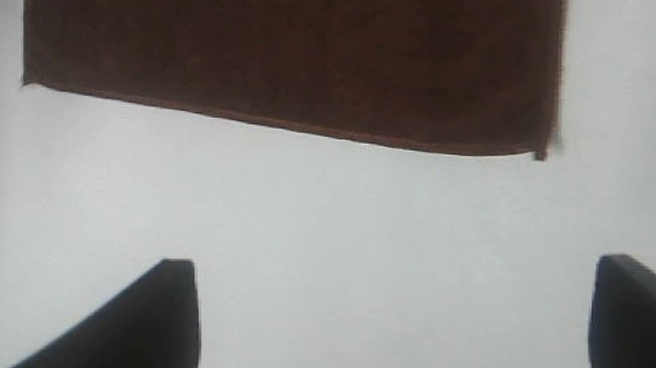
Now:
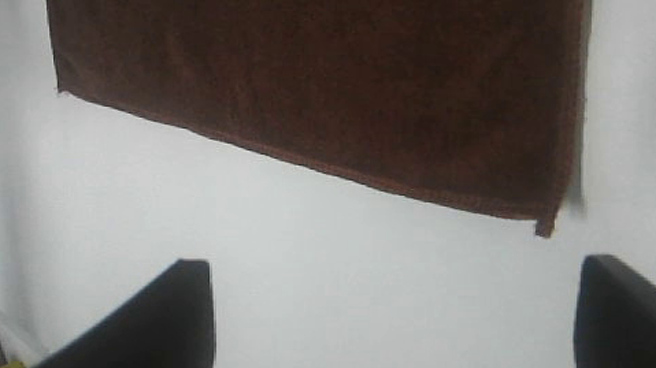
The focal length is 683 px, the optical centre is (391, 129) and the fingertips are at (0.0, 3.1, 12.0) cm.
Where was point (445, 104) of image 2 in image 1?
[453, 76]
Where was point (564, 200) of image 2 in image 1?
[551, 138]
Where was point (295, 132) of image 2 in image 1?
[308, 106]
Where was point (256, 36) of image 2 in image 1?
[275, 29]
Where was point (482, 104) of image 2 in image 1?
[485, 74]
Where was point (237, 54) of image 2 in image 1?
[253, 44]
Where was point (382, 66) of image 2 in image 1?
[398, 49]
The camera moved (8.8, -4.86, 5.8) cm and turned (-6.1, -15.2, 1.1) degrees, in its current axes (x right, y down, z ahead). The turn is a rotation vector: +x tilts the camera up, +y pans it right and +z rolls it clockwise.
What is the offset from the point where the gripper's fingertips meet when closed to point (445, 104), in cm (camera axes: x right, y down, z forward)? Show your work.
In image 1: (453, 76)
Lens distortion: small
Corrected for the turn = (453, 76) rotated by (6.1, 15.2, -1.1) degrees = (646, -7)
Disparity in x = 646 − 445 = 201 px
Pixels from centre = 646 − 391 = 255 px
Depth = (focal length × move right − pixels from centre × move ahead) / disparity = (683 × 8.8 − 255 × 5.8) / 201 = (6010.4 − 1479) / 201 = 4531.4 / 201 = 22.5 cm
Right of the camera = (x − centre x) × depth / focal length = (445 − 391) × 22.5 / 683 = 1.8 cm
Down from the camera = (y − centre y) × depth / focal length = (104 − 129) × 22.5 / 683 = -0.8 cm
From the fingertips = (right, down, depth) − fingertips = (1.8, -0.8, 22.5) − (0.0, 3.1, 12.0) = (1.8, -3.9, 10.5) cm
Between the fingers? no
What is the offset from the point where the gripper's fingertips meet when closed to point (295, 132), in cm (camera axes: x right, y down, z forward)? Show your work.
In image 1: (308, 106)
Lens distortion: small
Corrected for the turn = (308, 106) rotated by (6.1, 15.2, -1.1) degrees = (489, 32)
Disparity in x = 489 − 295 = 194 px
Pixels from centre = 489 − 391 = 98 px
Depth = (focal length × move right − pixels from centre × move ahead) / disparity = (683 × 8.8 − 98 × 5.8) / 194 = (6010.4 − 568.4) / 194 = 5442 / 194 = 28.1 cm
Right of the camera = (x − centre x) × depth / focal length = (295 − 391) × 28.1 / 683 = -3.9 cm
Down from the camera = (y − centre y) × depth / focal length = (132 − 129) × 28.1 / 683 = 0.1 cm
From the fingertips = (right, down, depth) − fingertips = (-3.9, 0.1, 28.1) − (0.0, 3.1, 12.0) = (-3.9, -3.0, 16.1) cm
Between the fingers? no
